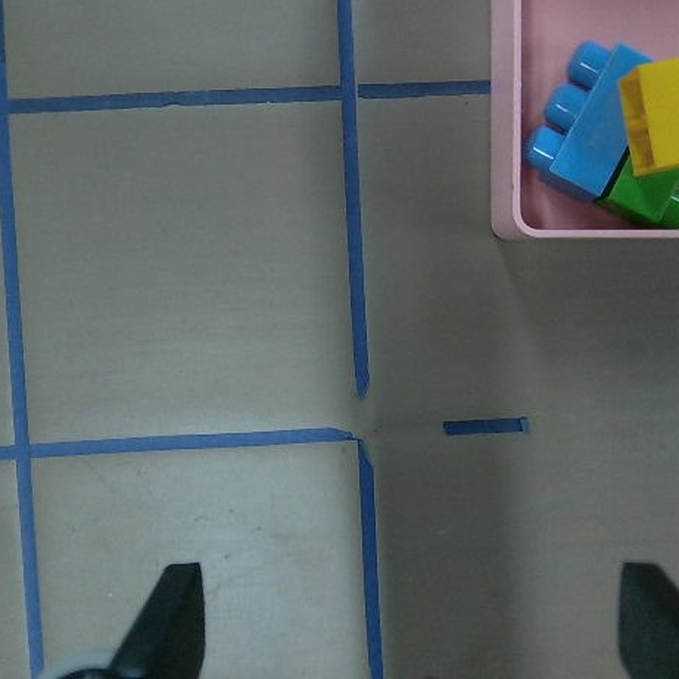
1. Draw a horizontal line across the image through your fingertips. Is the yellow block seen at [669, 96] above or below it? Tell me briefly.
The yellow block seen at [669, 96] appears above the fingertips in the image.
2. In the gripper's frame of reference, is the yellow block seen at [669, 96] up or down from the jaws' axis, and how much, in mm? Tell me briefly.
Should be 169 millimeters up.
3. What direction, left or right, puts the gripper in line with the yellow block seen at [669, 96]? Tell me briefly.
Right, as far as I can tell.
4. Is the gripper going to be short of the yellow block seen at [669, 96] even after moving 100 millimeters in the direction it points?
yes
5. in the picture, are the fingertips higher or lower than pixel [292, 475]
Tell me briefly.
The fingertips are lower in the picture.
